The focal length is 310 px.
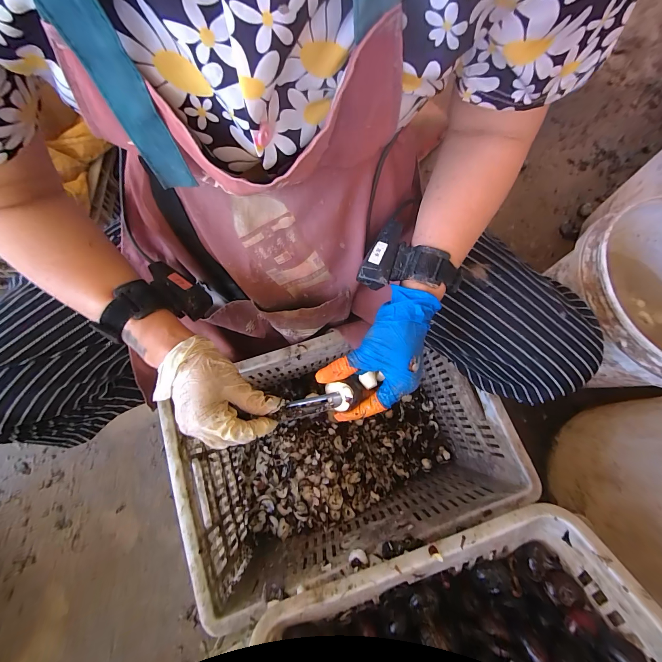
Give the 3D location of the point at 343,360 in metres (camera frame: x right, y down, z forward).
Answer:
(0.013, 0.030, 0.312)

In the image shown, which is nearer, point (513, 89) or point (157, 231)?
point (513, 89)

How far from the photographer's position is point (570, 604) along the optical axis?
315 millimetres

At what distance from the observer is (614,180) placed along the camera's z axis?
0.914m

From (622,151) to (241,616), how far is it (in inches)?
57.48

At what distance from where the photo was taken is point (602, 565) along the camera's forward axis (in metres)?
0.286

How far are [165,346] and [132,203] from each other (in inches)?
7.80

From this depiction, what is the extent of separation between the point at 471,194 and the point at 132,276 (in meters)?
0.336

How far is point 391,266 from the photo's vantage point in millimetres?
315

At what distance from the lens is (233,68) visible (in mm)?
145

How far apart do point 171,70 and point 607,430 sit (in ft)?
2.525

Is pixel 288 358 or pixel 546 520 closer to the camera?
pixel 546 520

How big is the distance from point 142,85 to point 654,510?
2.300ft

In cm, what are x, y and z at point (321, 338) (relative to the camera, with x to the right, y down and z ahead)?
(-1.4, 1.1, 46.7)

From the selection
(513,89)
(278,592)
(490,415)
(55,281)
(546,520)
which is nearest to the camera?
(513,89)

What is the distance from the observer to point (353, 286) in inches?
15.70

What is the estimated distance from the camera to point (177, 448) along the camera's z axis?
0.424 meters

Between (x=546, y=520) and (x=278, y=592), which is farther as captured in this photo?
(x=278, y=592)

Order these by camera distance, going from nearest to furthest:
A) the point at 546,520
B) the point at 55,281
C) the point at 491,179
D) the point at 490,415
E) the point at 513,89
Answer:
the point at 513,89 < the point at 55,281 < the point at 491,179 < the point at 546,520 < the point at 490,415

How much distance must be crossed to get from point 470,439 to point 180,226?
1.826 feet

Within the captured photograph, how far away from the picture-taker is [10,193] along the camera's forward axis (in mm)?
243

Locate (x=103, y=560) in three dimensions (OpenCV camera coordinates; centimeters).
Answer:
(-45.6, 46.1, 61.9)

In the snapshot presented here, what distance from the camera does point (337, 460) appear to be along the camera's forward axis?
1.811ft
